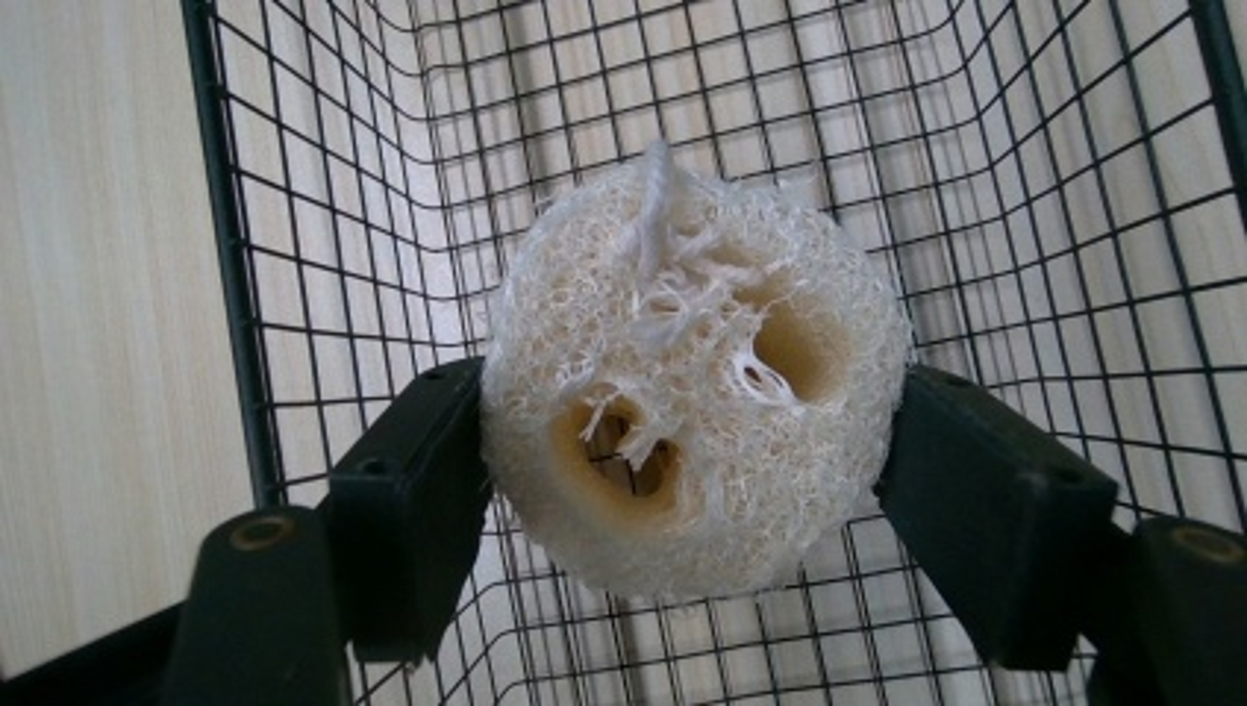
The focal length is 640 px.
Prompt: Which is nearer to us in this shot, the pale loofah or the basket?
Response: pale loofah

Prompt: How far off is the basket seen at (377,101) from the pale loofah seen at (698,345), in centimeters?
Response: 15.1

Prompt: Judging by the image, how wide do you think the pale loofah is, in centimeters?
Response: 5.6

